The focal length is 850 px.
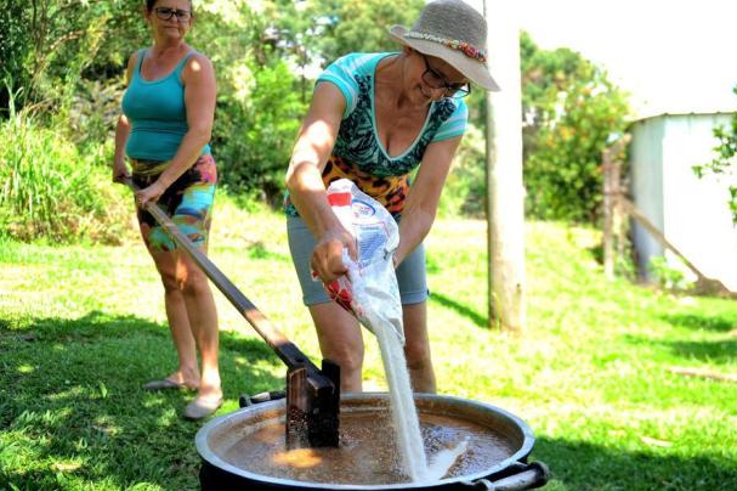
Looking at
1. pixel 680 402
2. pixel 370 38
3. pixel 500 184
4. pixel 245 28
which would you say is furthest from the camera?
pixel 370 38

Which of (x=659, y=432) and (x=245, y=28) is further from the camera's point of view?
(x=245, y=28)

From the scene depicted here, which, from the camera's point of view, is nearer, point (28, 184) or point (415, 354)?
point (415, 354)

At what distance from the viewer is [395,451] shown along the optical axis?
230 cm

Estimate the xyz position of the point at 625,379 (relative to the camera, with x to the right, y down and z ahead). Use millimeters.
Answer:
(1912, 997, 6397)

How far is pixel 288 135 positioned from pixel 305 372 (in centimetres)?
1597

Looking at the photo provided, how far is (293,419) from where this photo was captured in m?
2.11

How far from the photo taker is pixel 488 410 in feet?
7.75

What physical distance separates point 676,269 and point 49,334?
9719 mm

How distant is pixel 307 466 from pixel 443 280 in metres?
8.43

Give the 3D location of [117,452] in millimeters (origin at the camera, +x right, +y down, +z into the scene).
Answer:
(-1056, 870, 3569)

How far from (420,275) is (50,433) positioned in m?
1.72

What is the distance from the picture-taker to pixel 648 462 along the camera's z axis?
4453mm

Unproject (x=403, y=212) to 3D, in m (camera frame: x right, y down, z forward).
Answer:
(0.12, -0.12, 3.02)

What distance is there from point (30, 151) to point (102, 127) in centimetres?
292

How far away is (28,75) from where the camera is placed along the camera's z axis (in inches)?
336

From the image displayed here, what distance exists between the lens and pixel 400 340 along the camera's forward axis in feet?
7.38

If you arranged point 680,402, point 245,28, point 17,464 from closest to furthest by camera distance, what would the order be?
point 17,464, point 680,402, point 245,28

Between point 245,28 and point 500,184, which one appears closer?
point 500,184

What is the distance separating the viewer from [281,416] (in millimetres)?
2402

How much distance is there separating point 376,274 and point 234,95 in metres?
14.6

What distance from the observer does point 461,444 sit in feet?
7.51

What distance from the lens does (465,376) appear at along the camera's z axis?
6041mm
